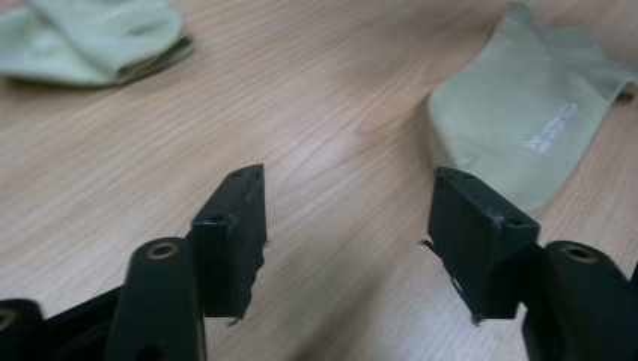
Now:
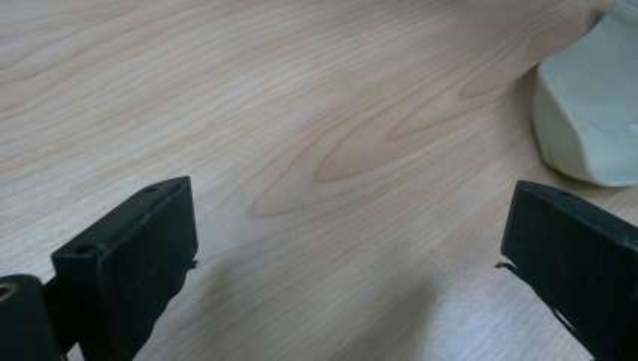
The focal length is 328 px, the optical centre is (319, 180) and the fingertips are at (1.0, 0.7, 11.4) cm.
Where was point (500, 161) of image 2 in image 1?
[399, 200]
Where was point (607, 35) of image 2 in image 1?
[498, 51]
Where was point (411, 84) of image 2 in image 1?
[306, 128]
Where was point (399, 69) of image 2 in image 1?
[294, 112]
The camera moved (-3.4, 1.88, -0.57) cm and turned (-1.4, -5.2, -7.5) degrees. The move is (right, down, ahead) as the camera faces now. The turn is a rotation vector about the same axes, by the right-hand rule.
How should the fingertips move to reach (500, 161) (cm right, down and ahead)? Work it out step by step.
Same point in image 1: (399, 200)
Lens distortion: small
Without the rotation = (399, 200) rotated by (1.4, 5.2, 7.5) degrees = (428, 205)
Parallax in x = 428 - 500 = -72 px
Pixels from centre = 428 - 319 = 109 px
Depth = (focal length · move right - pixels from centre · move ahead) / parallax = (328 · (-3.4) - 109 · (-0.57)) / (-72) = (-1115.2 - (-62.13)) / (-72) = -1053.07 / (-72) = 14.6 cm
Right of the camera = (x - centre x) · depth / focal length = (500 - 319) · 14.6 / 328 = 8.1 cm
Down from the camera = (y - centre y) · depth / focal length = (161 - 180) · 14.6 / 328 = -0.8 cm
From the fingertips = (right, down, depth) - fingertips = (8.1, -0.8, 14.6) - (1.0, 0.7, 11.4) = (7.1, -1.5, 3.2) cm
Would closing now pinch that exact spot? no
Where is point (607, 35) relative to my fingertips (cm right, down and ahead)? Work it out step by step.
Same point in image 1: (498, 51)
Lens distortion: small
Without the rotation = (498, 51) rotated by (1.4, 5.2, 7.5) degrees = (558, 62)
Parallax in x = 558 - 607 = -49 px
Pixels from centre = 558 - 319 = 239 px
Depth = (focal length · move right - pixels from centre · move ahead) / parallax = (328 · (-3.4) - 239 · (-0.57)) / (-49) = (-1115.2 - (-136.23)) / (-49) = -978.97 / (-49) = 20.0 cm
Right of the camera ≈ 17.7 cm
Down from the camera ≈ -9.0 cm
From the fingertips = (right, down, depth) - fingertips = (17.7, -9.0, 20.0) - (1.0, 0.7, 11.4) = (16.7, -9.7, 8.6) cm
Would closing now pinch that exact spot? no
